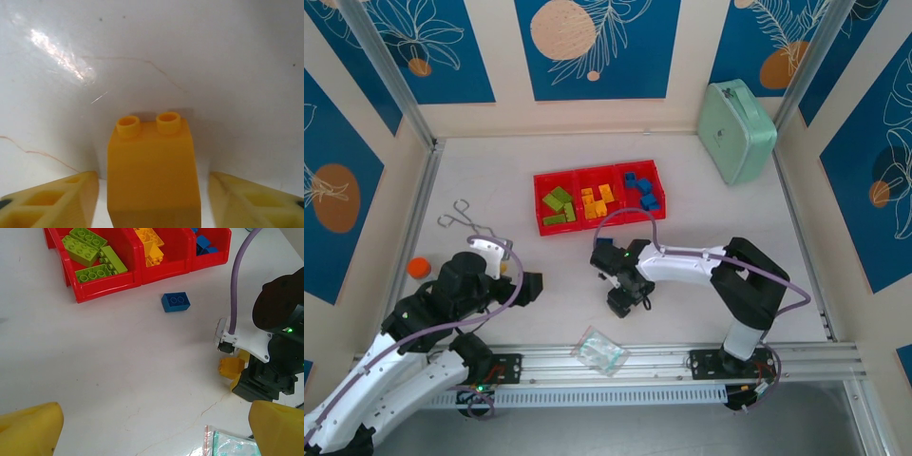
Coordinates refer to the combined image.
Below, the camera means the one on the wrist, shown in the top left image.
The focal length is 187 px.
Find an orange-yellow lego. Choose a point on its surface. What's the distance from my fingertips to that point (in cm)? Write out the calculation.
Where the fingertips would meet: at (153, 180), depth ≈ 9.4 cm
Orange-yellow lego: at (152, 175), depth ≈ 6.4 cm
Ahead = object depth − fingertip depth = 6.4 − 9.4 = -3.0 cm
Right of the fingertips ≈ -0.1 cm
Down from the fingertips ≈ -1.2 cm
Straight-line distance = √(ahead² + right² + down²) = √((-3.0)² + (-0.1)² + (-1.2)²) = 3.2 cm
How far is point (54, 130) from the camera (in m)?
0.086
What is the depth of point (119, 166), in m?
0.067
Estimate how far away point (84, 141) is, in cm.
8.9
